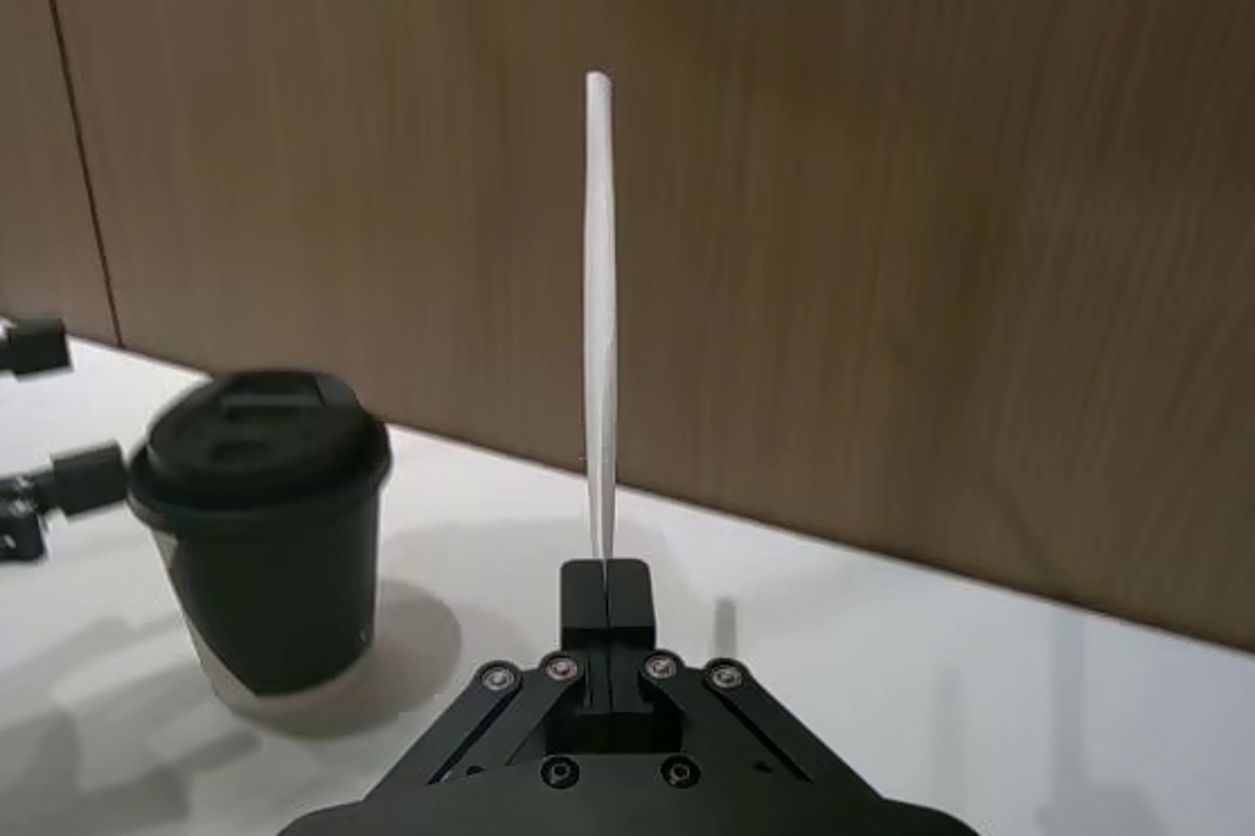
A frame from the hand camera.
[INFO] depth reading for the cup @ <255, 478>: 27.5 centimeters.
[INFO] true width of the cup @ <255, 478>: 7.4 centimeters.
